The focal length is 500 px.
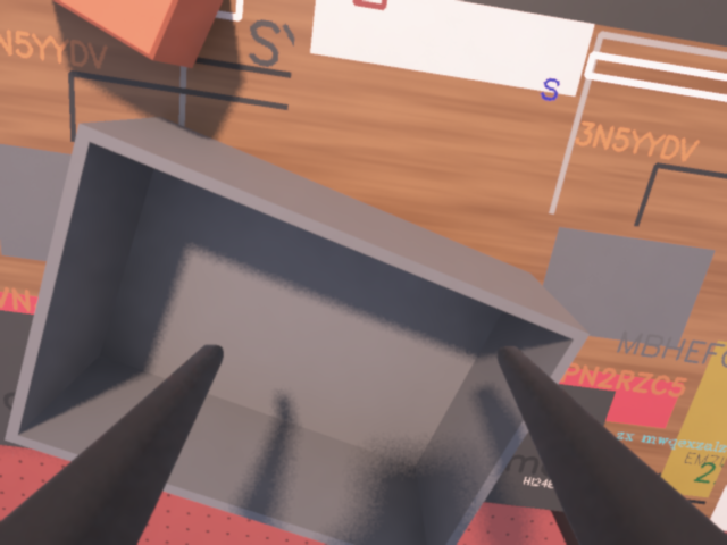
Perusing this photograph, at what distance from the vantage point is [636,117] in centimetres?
20.8

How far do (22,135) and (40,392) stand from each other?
0.351 feet

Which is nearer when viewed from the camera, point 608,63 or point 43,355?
point 43,355

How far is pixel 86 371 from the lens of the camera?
22.6 cm

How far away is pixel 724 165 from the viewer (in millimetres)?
215

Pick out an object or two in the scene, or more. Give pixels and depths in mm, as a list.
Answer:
- bin (304, 332): 236 mm

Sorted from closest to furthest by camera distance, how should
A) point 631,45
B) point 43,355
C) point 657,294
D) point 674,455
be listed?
point 43,355 → point 631,45 → point 657,294 → point 674,455

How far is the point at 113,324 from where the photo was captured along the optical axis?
23.4cm

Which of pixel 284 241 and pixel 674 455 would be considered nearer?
pixel 284 241

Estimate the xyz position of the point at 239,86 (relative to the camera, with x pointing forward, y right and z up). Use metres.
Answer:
(0.204, -0.051, 0.076)

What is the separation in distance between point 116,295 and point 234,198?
11.0cm

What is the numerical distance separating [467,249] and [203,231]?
116mm

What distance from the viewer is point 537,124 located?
8.23 inches

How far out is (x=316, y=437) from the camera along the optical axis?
0.821 ft

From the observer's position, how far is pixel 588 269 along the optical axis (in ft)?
0.75

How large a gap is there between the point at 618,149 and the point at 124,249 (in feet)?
0.71

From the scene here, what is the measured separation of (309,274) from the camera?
22.7 cm

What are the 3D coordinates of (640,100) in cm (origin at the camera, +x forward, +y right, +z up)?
(20.6, 11.4, 7.1)
